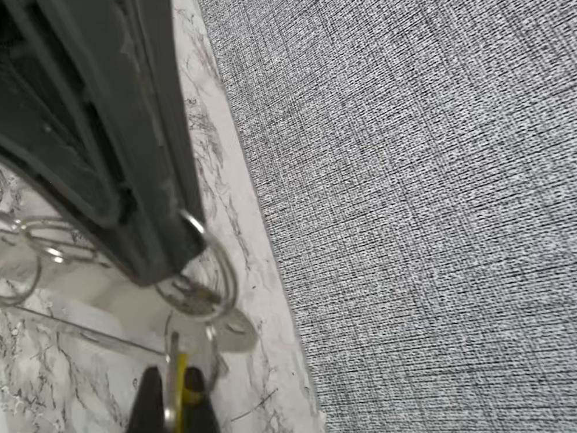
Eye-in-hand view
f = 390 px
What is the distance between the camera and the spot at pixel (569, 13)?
~48.4 centimetres
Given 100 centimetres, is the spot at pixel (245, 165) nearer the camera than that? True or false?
True
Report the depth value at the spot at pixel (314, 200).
~62.9 centimetres
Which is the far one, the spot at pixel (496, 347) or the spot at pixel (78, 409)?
The spot at pixel (496, 347)
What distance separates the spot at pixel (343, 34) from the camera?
~60.0 centimetres
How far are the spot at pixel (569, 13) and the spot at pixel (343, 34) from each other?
~24.0 centimetres
